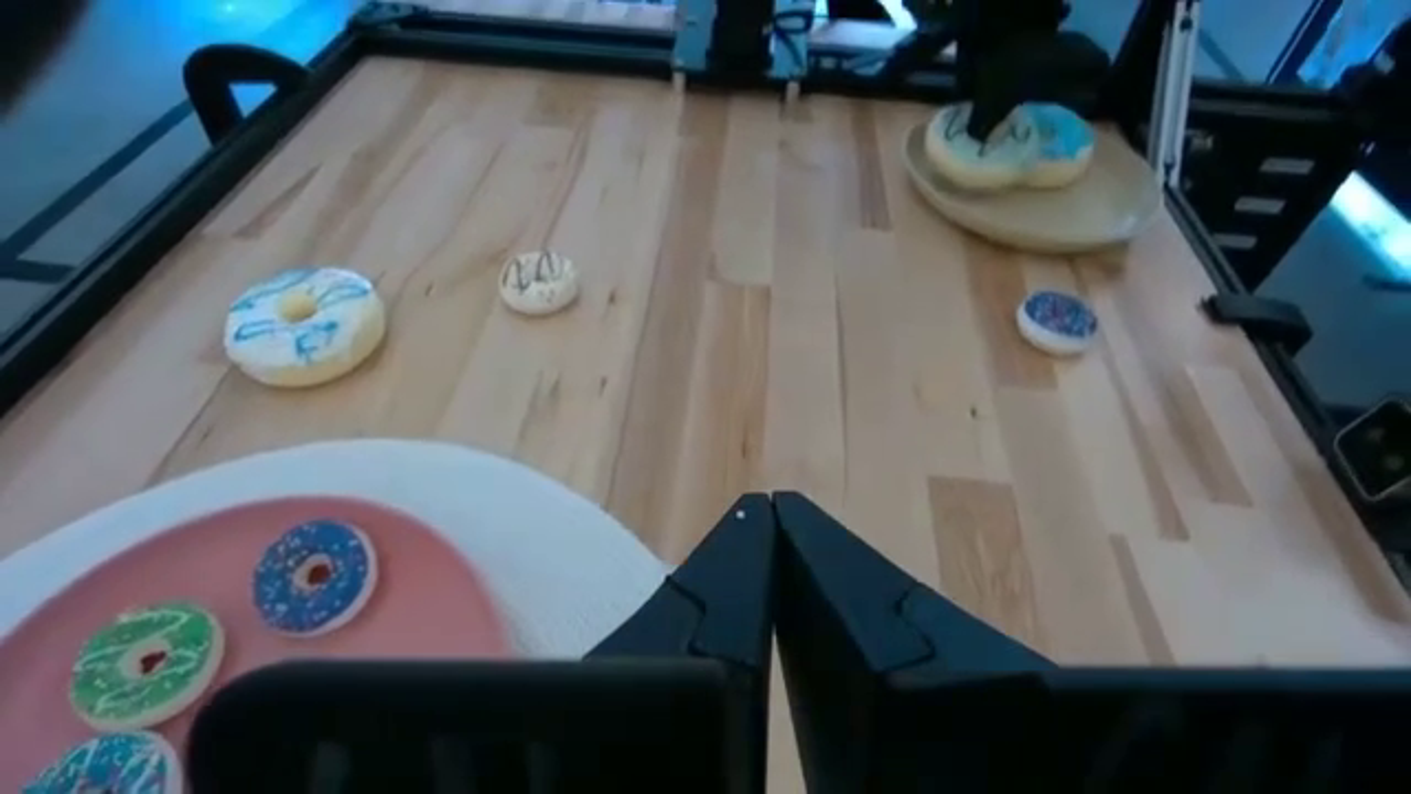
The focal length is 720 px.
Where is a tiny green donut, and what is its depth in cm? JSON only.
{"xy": [148, 660], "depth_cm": 27.1}
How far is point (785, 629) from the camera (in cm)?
9.0
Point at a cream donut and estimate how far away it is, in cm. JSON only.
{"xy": [305, 320], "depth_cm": 39.1}
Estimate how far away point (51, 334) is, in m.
0.398
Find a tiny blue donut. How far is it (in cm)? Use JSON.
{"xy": [316, 572], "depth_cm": 29.8}
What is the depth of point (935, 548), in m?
0.350
